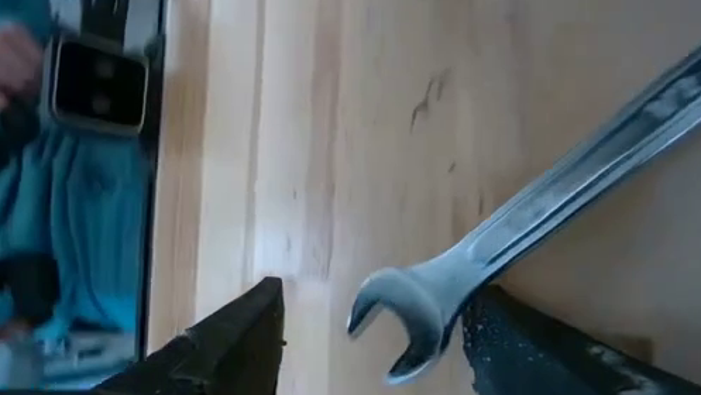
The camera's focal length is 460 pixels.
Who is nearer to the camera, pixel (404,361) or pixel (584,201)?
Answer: Pixel (584,201).
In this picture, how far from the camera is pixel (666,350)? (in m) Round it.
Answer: Approx. 0.07 m.
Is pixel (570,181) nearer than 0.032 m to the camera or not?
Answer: No.
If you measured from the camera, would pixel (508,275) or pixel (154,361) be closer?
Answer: Pixel (154,361).
